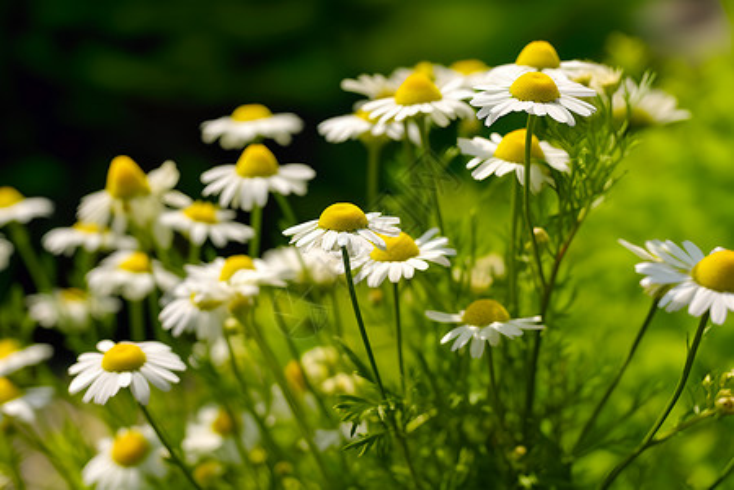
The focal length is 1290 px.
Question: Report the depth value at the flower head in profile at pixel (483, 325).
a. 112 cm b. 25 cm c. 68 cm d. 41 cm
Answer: b.

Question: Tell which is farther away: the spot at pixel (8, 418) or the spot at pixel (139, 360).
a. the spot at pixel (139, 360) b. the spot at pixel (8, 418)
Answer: b.

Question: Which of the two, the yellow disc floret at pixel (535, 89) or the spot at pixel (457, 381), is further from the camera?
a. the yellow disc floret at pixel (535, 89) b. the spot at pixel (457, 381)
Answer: b.

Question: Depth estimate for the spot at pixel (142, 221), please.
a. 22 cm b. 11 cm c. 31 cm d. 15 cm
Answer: c.

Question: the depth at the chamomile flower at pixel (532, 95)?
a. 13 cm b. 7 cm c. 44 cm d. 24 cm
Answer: d.

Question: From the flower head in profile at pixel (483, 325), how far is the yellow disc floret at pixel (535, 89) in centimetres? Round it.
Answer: 5 cm

